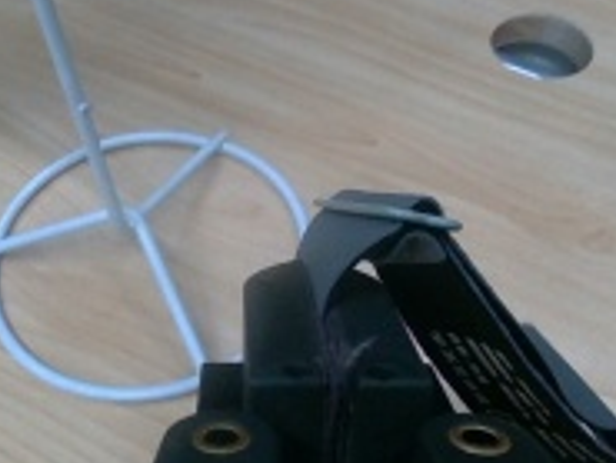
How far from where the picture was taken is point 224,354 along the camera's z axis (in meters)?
0.273

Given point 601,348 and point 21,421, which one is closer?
point 21,421

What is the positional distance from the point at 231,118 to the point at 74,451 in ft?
0.574

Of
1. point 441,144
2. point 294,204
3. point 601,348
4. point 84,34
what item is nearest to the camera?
point 601,348

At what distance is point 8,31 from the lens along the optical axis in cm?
39.2

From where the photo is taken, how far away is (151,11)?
402mm

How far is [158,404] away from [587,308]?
17.0 cm

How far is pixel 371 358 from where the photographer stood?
84mm

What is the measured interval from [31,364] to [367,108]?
196 millimetres

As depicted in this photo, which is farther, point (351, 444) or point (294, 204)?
point (294, 204)

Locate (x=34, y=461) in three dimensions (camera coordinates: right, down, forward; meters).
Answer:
(-0.098, 0.082, 0.245)

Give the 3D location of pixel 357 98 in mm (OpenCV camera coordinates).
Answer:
(23, -64, 362)

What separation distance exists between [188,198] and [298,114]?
0.234 ft

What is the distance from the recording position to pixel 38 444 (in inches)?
9.78

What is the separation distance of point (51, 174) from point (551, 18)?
26.8 centimetres

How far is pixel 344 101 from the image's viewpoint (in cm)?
36.1

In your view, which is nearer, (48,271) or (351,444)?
(351,444)

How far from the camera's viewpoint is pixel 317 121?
35.2 cm

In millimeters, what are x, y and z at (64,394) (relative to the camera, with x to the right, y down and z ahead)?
(-92, 61, 261)

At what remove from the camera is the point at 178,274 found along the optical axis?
29.5 cm

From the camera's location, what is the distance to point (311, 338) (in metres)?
0.088

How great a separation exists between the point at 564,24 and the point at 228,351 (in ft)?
0.832

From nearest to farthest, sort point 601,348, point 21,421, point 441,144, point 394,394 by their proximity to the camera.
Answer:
point 394,394 < point 21,421 < point 601,348 < point 441,144
